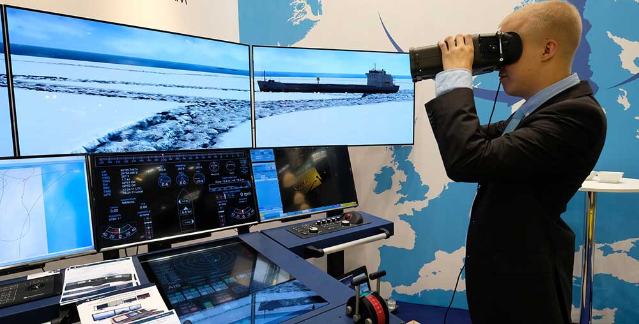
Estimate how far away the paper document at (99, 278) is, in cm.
113.6
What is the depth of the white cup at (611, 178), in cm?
185.9
